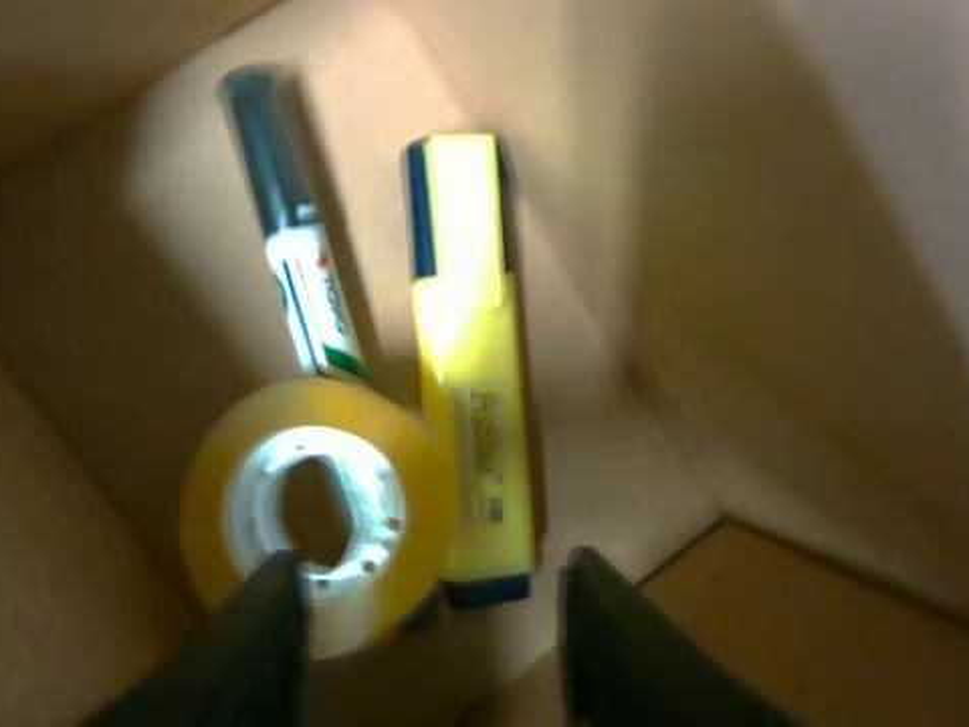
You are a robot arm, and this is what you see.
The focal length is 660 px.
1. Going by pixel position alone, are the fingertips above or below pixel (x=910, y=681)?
The fingertips appear above pixel (x=910, y=681) in the image.
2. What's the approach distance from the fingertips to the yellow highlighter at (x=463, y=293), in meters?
Estimated 0.077 m.
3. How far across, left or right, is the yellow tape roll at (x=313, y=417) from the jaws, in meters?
About 0.025 m to the left, I think.
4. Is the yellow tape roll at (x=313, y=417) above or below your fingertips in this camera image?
The yellow tape roll at (x=313, y=417) appears above the fingertips in the camera image.
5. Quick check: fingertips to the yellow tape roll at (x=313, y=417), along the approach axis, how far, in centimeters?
Approx. 4.6 cm.
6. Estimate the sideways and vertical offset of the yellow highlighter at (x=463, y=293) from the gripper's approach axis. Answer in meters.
Move the gripper 0.007 m to the right and 0.021 m up.
